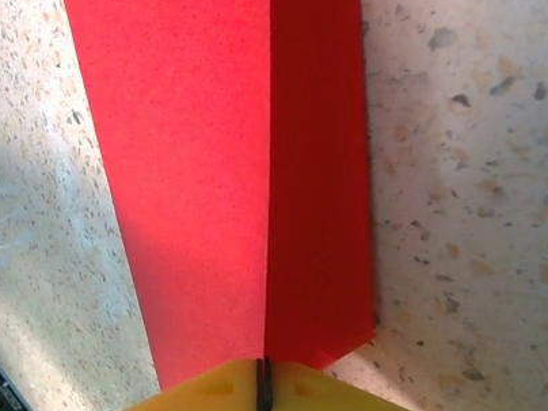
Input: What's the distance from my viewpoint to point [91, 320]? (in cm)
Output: 21.8 centimetres
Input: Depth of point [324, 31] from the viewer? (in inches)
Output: 2.8 inches
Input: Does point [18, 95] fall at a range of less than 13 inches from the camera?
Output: yep
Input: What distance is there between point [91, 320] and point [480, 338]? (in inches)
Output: 7.0 inches
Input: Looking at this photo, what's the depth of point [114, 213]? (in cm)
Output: 16.3 centimetres
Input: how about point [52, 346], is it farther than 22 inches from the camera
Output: nope
